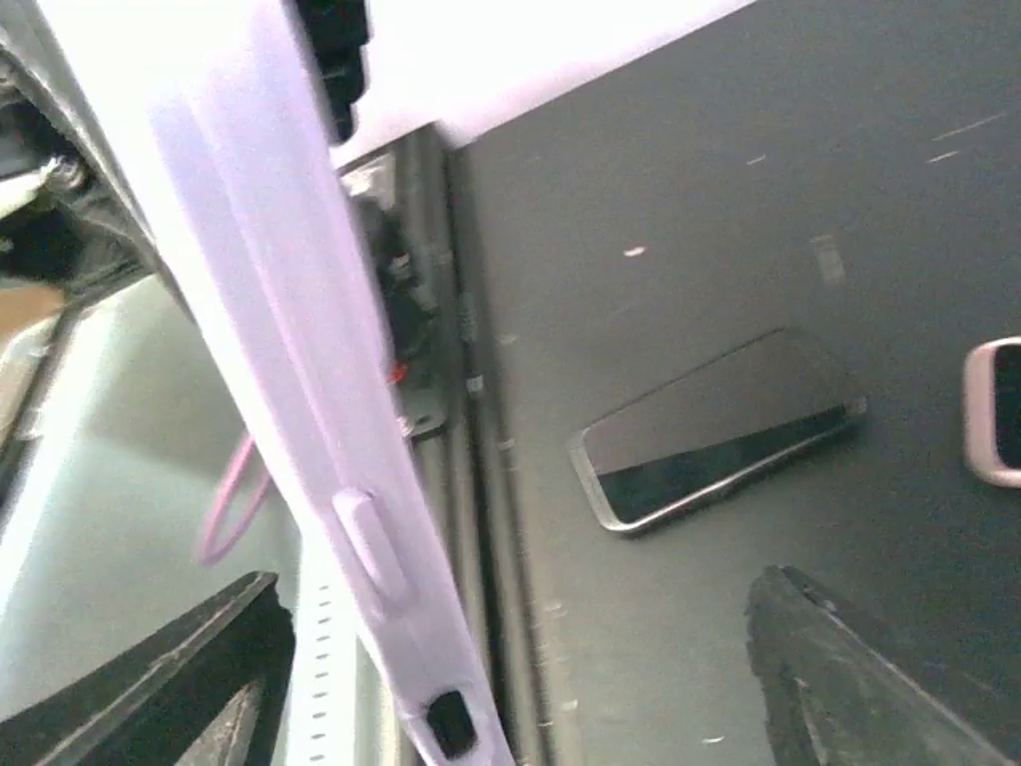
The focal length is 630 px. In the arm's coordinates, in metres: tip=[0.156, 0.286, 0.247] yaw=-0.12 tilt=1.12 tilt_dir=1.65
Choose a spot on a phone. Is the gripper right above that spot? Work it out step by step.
Phone: pixel (753, 407)
Spot straight below the gripper: (728, 756)
Gap right in the image ≈ 0.047 m
Gap up in the image ≈ 0.167 m
Image right, in the arm's axes = (cos(yaw), sin(yaw)) = (cos(-0.12), sin(-0.12)) = (0.993, -0.120)
Image up, in the arm's axes = (-sin(yaw), cos(yaw)) = (0.120, 0.993)
Move = gap right * image right + gap up * image up = 0.047 * (0.993, -0.120) + 0.167 * (0.120, 0.993) = (0.067, 0.160) m
New position = tip + move = (0.156, 0.286) + (0.067, 0.160) = (0.223, 0.446) m
Length of the move = sqrt(0.067^2 + 0.160^2) = 0.173 m
Lined up (within 0.02 m)? 0.173 >= 0.02, so no
